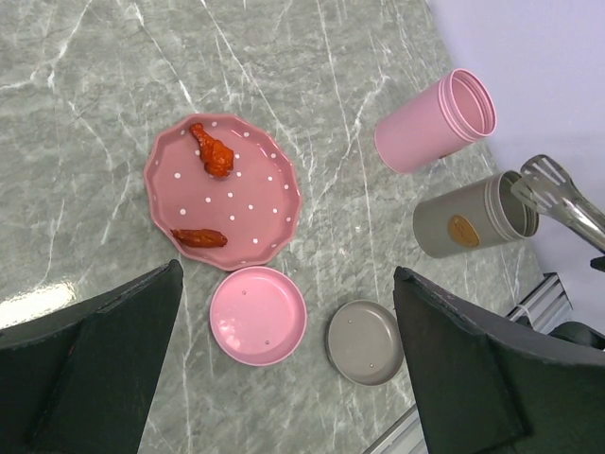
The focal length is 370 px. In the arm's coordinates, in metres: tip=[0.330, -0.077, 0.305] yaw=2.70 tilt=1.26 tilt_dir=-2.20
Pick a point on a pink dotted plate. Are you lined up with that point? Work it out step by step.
Pink dotted plate: pixel (247, 202)
Going straight down, the gripper lands at: (157, 320)
Error right in the image ≈ 0.088 m
Error up in the image ≈ 0.149 m
Image right, in the arm's axes = (cos(yaw), sin(yaw)) = (cos(2.70), sin(2.70)) = (-0.904, 0.427)
Image up, in the arm's axes = (-sin(yaw), cos(yaw)) = (-0.427, -0.904)
Move = error right * image right + error up * image up = 0.088 * (-0.904, 0.427) + 0.149 * (-0.427, -0.904) = (-0.143, -0.097) m
New position = tip + move = (0.330, -0.077) + (-0.143, -0.097) = (0.187, -0.174) m
Distance to move = sqrt((-0.143)^2 + (-0.097)^2) = 0.173 m
Lined up (within 0.02 m)? 0.173 >= 0.02, so no
